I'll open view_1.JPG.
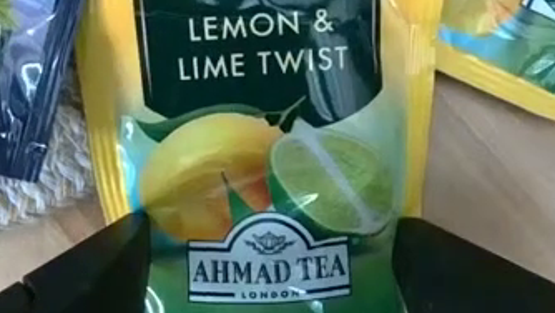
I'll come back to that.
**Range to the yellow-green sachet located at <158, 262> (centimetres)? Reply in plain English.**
The distance between the lens and the yellow-green sachet located at <158, 262> is 9.8 centimetres.

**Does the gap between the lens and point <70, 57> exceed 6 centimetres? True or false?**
True

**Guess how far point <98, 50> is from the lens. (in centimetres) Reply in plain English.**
Seen from the camera, point <98, 50> lies at a depth of 9.2 centimetres.

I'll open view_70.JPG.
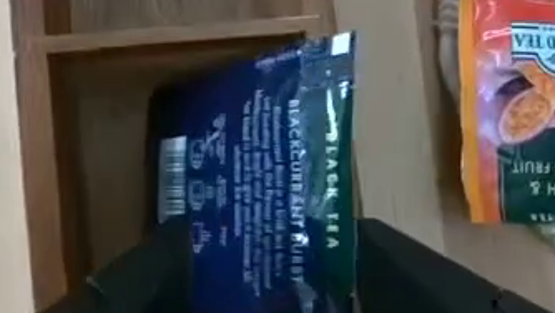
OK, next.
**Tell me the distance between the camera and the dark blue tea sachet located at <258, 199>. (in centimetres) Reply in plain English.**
The photo places the dark blue tea sachet located at <258, 199> at a depth of 12.7 centimetres.

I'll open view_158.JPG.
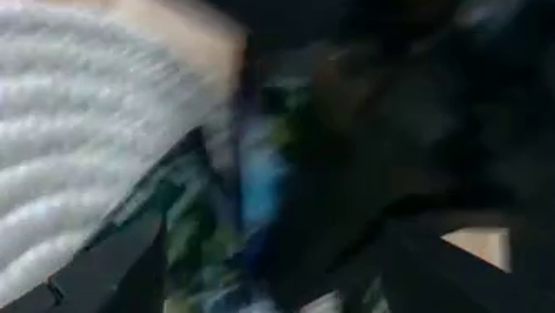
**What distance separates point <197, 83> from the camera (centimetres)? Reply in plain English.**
Point <197, 83> is at a depth of 16.4 centimetres.

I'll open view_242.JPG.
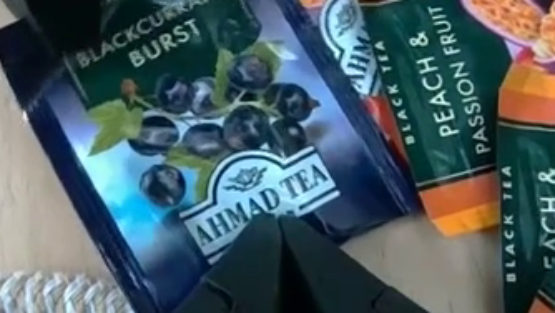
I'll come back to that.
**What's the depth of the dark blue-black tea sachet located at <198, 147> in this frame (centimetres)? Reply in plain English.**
The camera is separated from the dark blue-black tea sachet located at <198, 147> by 10.6 centimetres.

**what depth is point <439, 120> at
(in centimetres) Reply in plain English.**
Along the camera's viewing axis, point <439, 120> is 11.4 centimetres out.

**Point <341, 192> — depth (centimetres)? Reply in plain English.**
The scene depth at point <341, 192> is 10.9 centimetres.

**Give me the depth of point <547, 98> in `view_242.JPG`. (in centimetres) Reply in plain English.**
Point <547, 98> in `view_242.JPG` has a depth from the camera of 11.7 centimetres.

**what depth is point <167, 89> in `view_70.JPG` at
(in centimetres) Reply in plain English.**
The depth of point <167, 89> in `view_70.JPG` is 15.6 centimetres.

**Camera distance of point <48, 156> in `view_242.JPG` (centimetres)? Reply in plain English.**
The photo places point <48, 156> in `view_242.JPG` at a depth of 10.4 centimetres.

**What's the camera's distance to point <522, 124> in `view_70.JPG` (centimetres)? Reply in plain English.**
Looking through the camera, point <522, 124> in `view_70.JPG` is about 17.8 centimetres away.

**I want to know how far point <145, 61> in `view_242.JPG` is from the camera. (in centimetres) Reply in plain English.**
From the lens, point <145, 61> in `view_242.JPG` is about 10.9 centimetres away.

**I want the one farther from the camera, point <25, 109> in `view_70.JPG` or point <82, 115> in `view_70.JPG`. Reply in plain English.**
Of the two, point <25, 109> in `view_70.JPG` and point <82, 115> in `view_70.JPG`, the farther is point <82, 115> in `view_70.JPG`.

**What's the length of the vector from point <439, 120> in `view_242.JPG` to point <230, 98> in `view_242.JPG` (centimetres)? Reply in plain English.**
The distance separating point <439, 120> in `view_242.JPG` and point <230, 98> in `view_242.JPG` is roughly 4.4 centimetres.

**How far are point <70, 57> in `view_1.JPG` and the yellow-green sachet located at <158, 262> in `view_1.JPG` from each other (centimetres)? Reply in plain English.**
The straight-line distance between point <70, 57> in `view_1.JPG` and the yellow-green sachet located at <158, 262> in `view_1.JPG` is 4.0 centimetres.

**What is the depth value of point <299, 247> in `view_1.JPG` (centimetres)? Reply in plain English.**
Point <299, 247> in `view_1.JPG` appears at a camera distance of 9.9 centimetres.

